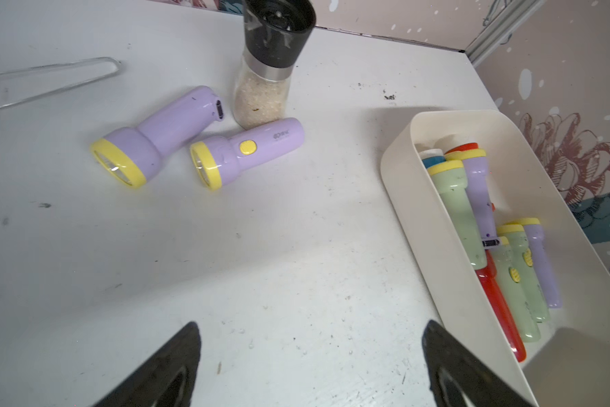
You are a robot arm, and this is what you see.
**Question:** lateral offset of the grinder seen at (263, 87) from the gripper fingers? Round it.
**Answer:** The left/right gap between the gripper fingers and the grinder seen at (263, 87) measures 0.05 metres to the left.

**Question:** gripper pushed 0.1 metres where it points... still short of the grinder seen at (263, 87)? (yes/no)
**Answer:** yes

**Question:** I'm the arm. In my wrist camera, how far is the grinder seen at (263, 87) above or below where I'm pointing? Round it.
**Answer:** Aligning the fingers with the grinder seen at (263, 87), as seen in the wrist camera, takes a vertical move of 0.08 metres up.

